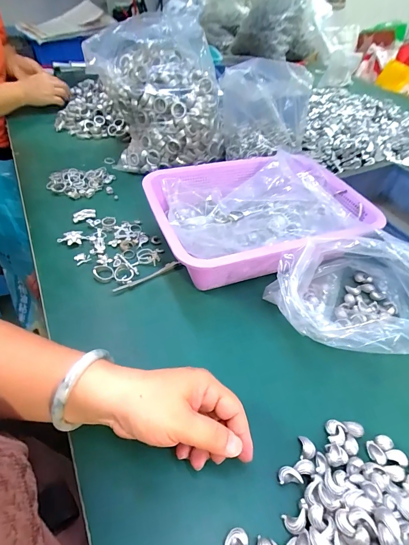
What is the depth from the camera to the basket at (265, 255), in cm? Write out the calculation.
Opposite edges: (172, 254), (371, 202)
True size across the line of sight ≈ 31.1 cm
Apparent size = √((371 − 172)² + (254 − 202)²) = 206 px
Focal length ≈ 310 px
Depth = focal length × true size ÷ apparent size = 310 × 31.1 ÷ 206 = 46.8 cm
